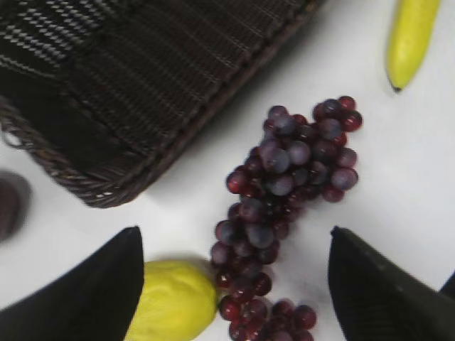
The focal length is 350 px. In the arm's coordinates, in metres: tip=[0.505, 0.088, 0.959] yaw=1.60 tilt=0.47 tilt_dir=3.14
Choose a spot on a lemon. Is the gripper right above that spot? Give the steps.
Lemon: pixel (175, 309)
Going straight down, the gripper lands at: (230, 223)
Offset right in the image ~ -0.036 m
Offset up in the image ~ -0.054 m
Image right, in the arm's axes = (cos(yaw), sin(yaw)) = (cos(1.60), sin(1.60)) = (-0.029, 1.000)
Image up, in the arm's axes = (-sin(yaw), cos(yaw)) = (-1.000, -0.029)
Move = offset right * image right + offset up * image up = -0.036 * (-0.029, 1.000) + (-0.054) * (-1.000, -0.029) = (0.055, -0.034) m
Goal = tip + move = (0.505, 0.088) + (0.055, -0.034) = (0.560, 0.054) m
Distance to move = sqrt(0.055**2 + (-0.034)**2) = 0.065 m
Lined up (within 0.02 m)? 0.065 >= 0.02, so no
